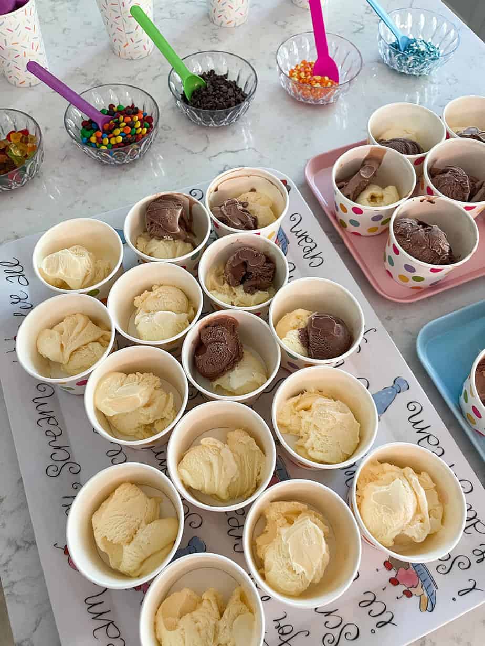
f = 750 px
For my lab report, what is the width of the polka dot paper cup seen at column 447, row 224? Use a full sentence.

The real width of the polka dot paper cup seen at column 447, row 224 is roughly 9.5 centimetres.

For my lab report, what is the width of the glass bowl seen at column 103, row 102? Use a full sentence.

The real width of the glass bowl seen at column 103, row 102 is roughly 10.5 centimetres.

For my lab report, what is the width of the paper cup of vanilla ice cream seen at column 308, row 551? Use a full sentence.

The real width of the paper cup of vanilla ice cream seen at column 308, row 551 is roughly 9.1 centimetres.

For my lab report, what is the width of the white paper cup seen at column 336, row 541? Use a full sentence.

The real width of the white paper cup seen at column 336, row 541 is roughly 9.1 centimetres.

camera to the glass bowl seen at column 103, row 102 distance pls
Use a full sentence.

Relative to the camera, the glass bowl seen at column 103, row 102 sits at a depth of 85.3 centimetres.

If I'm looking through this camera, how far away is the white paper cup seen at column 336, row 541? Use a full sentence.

The white paper cup seen at column 336, row 541 sits 60.7 centimetres from the camera.

